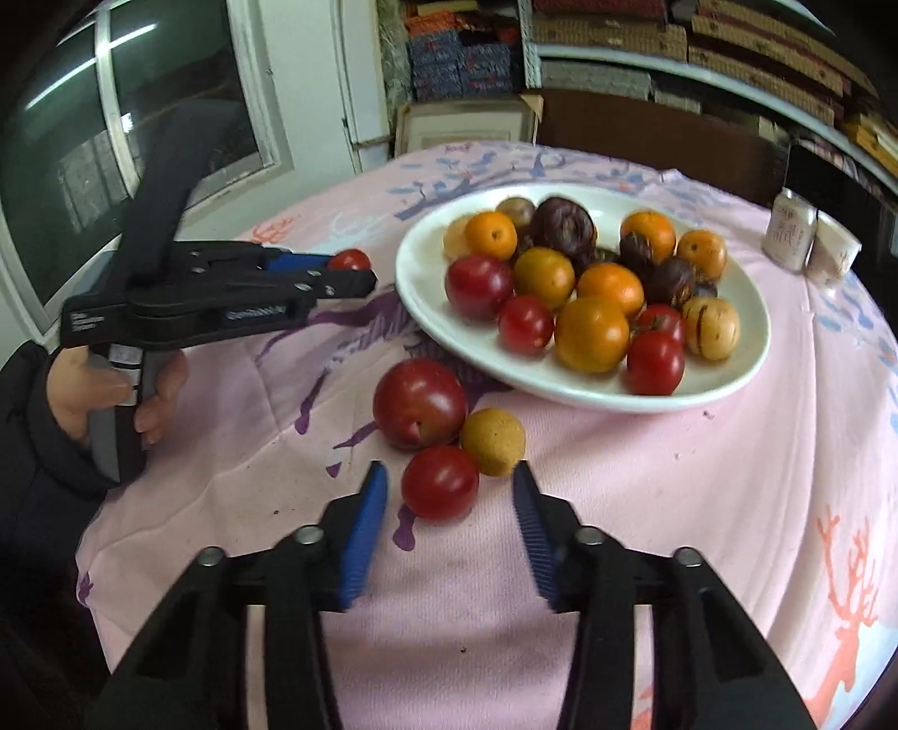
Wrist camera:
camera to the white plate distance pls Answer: 22.1cm
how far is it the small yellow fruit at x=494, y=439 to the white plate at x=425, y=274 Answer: 13.2cm
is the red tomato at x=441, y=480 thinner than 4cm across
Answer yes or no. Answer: Yes
